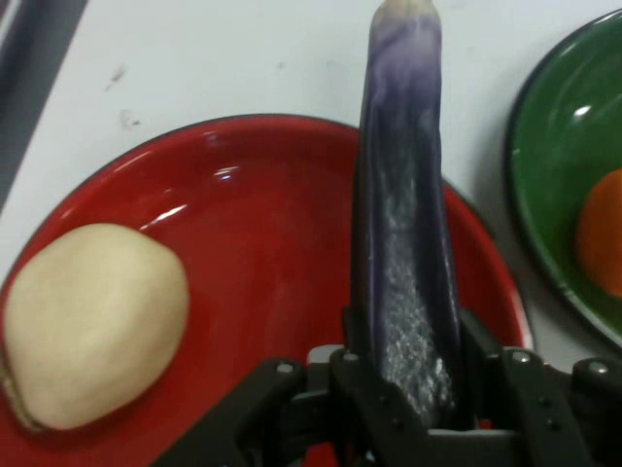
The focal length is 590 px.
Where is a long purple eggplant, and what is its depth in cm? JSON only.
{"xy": [403, 234], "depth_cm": 18.6}
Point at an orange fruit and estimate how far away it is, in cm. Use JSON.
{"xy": [602, 234], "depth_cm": 26.0}
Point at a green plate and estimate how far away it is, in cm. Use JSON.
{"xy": [554, 165], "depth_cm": 30.5}
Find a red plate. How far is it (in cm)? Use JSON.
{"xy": [263, 244], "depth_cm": 30.9}
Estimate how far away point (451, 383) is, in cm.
16.5
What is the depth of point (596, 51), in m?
0.310
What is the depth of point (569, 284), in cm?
25.3
